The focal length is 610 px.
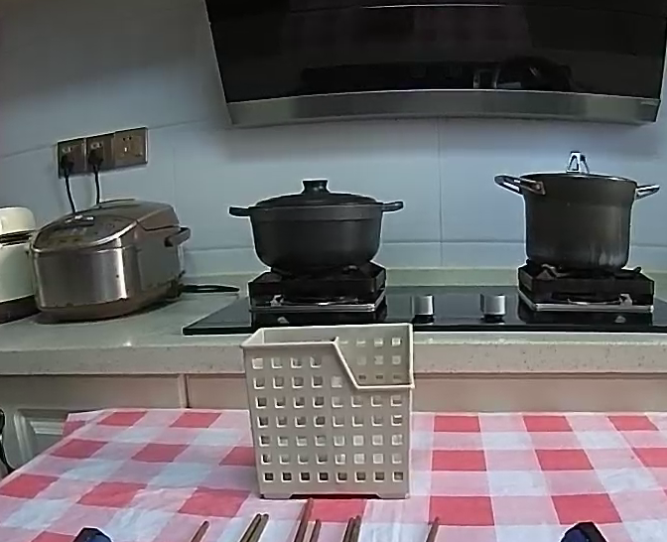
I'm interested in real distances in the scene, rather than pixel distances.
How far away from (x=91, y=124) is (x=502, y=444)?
1264 millimetres

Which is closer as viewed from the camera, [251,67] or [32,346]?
[32,346]

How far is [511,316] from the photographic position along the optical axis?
89.8cm

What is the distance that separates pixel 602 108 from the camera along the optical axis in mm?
1164

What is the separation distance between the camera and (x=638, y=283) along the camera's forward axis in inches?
35.98

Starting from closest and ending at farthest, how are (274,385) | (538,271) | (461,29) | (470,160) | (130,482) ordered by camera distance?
(274,385), (130,482), (538,271), (461,29), (470,160)

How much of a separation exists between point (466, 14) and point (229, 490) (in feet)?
3.148

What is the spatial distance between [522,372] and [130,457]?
1.600 ft

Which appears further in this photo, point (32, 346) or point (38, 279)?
point (38, 279)

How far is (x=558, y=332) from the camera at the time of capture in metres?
0.786

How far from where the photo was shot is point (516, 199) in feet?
4.282

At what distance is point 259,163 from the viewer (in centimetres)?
138.6

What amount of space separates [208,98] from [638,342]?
107.7 cm

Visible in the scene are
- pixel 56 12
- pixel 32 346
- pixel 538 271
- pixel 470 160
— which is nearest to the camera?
pixel 32 346

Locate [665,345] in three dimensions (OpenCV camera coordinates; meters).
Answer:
(0.426, 0.082, 0.702)

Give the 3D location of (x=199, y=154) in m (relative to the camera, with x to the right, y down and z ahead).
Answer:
(-0.313, -0.280, 1.406)

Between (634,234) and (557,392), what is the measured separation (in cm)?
70.0

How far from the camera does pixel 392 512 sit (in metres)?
0.499

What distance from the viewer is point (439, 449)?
0.641 m

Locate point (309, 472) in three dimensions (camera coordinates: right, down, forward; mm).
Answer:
(-22, 180, 532)

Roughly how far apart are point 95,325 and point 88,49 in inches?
32.00

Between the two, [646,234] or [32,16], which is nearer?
[646,234]

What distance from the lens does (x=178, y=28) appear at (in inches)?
54.46
